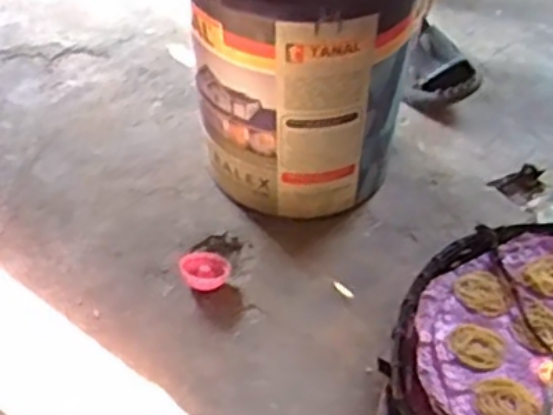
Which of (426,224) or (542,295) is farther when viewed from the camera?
(426,224)

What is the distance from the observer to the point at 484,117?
4.302 feet

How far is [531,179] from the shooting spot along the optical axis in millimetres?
1242

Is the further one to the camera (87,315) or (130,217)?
(130,217)

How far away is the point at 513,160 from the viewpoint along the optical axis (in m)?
1.265

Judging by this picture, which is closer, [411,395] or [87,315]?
[411,395]

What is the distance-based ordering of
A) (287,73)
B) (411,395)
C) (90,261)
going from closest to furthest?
1. (411,395)
2. (287,73)
3. (90,261)

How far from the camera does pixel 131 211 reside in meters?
1.185

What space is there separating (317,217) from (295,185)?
6.4 centimetres

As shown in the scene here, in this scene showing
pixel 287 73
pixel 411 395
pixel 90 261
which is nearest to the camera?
pixel 411 395

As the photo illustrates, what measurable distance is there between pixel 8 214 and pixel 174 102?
1.069 feet

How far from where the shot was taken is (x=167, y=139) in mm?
1301

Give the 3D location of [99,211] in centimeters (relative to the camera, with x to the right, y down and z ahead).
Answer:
(-24.4, 0.6, 118.6)

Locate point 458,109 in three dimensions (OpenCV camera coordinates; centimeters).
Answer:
(28.1, -15.0, 131.2)

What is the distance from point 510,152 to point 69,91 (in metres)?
0.699

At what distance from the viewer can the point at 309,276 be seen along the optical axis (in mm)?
1101

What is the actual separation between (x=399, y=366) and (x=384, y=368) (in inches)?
1.00

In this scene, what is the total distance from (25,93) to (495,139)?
2.430 feet

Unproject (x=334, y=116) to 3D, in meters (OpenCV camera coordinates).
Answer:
(0.071, -0.110, 1.041)

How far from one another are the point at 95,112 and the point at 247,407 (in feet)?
1.906

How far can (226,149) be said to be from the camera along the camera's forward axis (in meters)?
1.140

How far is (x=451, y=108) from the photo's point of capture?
1.308 metres

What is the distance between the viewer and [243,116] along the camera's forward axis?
1.064 metres
